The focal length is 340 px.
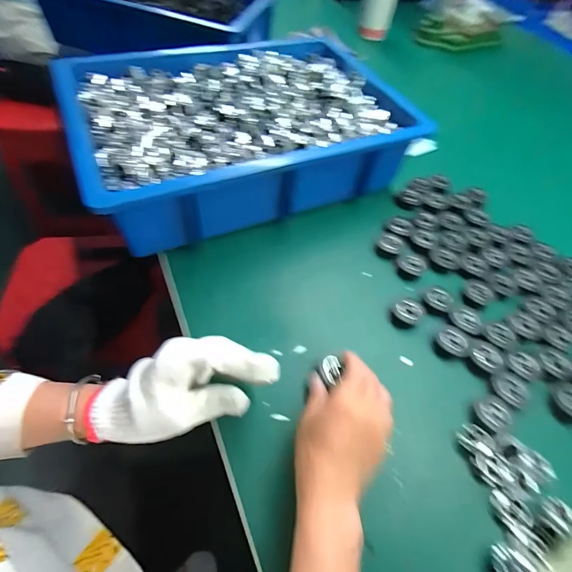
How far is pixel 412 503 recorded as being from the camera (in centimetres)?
33.6

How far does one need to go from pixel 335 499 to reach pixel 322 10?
122.4 cm

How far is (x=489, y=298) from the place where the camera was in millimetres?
443

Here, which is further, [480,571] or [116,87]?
[116,87]

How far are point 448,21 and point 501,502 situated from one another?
1.201 metres

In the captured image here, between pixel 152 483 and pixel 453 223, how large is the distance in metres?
0.605

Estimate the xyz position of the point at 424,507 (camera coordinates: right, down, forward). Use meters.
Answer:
(0.130, 0.208, 0.332)

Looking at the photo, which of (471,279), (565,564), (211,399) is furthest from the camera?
(471,279)

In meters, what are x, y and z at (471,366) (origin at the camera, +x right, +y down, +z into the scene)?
(0.208, 0.089, 0.387)

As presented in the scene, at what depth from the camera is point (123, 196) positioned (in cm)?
33.5

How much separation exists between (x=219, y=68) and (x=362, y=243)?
14.47 inches

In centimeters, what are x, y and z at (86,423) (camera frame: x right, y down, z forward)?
(-17.4, 11.9, 30.3)

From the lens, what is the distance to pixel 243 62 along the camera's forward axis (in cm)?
55.8

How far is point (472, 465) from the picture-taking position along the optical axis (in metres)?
0.334

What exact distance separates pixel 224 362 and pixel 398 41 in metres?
1.062

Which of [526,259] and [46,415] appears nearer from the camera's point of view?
[46,415]

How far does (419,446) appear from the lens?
1.161 ft

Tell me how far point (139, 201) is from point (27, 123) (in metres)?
1.071

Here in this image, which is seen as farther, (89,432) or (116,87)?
(116,87)

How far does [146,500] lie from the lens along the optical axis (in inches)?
20.50

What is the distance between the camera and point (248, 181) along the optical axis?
385mm

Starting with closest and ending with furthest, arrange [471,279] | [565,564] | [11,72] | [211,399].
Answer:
[211,399], [565,564], [471,279], [11,72]

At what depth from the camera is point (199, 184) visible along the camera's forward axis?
0.361 meters
